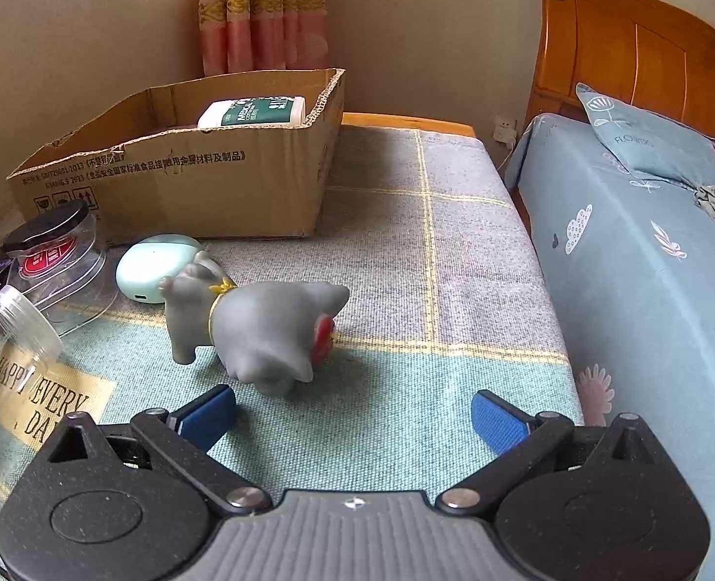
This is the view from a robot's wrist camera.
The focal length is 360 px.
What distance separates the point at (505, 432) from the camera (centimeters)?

Roughly 10.4cm

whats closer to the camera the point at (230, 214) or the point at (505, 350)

The point at (505, 350)

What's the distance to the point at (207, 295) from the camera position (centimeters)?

Roughly 14.2cm

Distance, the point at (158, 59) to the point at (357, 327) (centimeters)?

Roughly 70.8cm

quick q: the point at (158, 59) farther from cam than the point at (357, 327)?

Yes

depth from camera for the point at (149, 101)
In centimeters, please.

Roughly 36.6cm

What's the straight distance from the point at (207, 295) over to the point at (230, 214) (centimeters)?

Roughly 9.1cm

